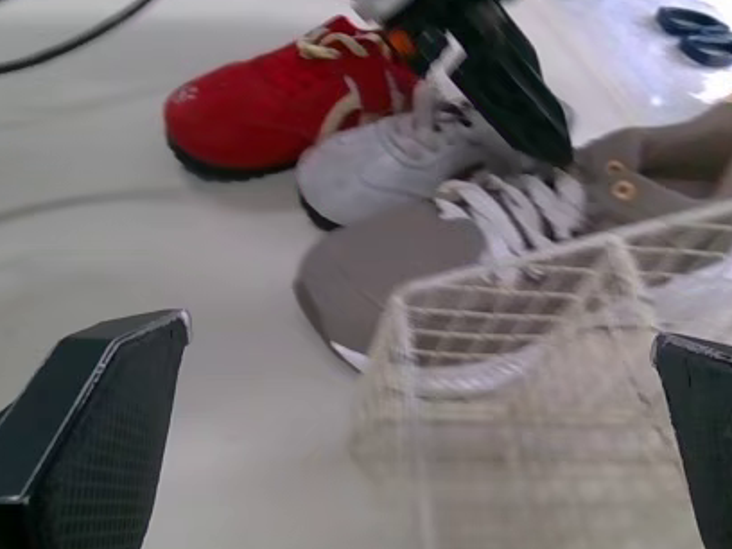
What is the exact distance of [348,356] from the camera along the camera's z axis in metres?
0.305

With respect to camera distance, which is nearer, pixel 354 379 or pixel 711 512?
pixel 711 512

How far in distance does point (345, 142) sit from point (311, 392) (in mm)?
144

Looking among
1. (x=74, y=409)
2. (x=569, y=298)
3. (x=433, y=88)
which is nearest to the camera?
(x=74, y=409)

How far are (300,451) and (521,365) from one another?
0.345ft

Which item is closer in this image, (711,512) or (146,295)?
(711,512)

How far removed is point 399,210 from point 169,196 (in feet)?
0.415

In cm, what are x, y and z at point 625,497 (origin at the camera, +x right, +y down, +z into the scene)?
(11.1, 9.5, 28.6)

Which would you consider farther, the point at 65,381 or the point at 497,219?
the point at 497,219

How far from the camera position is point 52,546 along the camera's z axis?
0.200 ft

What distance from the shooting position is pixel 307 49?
1.277 ft

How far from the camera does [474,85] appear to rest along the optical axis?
320mm

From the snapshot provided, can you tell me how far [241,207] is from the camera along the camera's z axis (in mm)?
373

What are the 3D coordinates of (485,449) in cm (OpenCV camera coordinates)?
(5.1, 7.5, 29.2)

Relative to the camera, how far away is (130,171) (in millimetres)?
379

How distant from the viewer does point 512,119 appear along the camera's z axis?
32.4 cm

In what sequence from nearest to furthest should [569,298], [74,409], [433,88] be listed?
[74,409], [569,298], [433,88]

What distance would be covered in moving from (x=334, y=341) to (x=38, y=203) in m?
0.171

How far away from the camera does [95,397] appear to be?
70mm

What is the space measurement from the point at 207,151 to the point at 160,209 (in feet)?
0.138

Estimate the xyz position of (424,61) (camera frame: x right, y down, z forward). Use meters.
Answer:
(0.028, -0.101, 0.336)

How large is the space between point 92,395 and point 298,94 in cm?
34.1

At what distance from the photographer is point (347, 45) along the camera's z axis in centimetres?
39.6
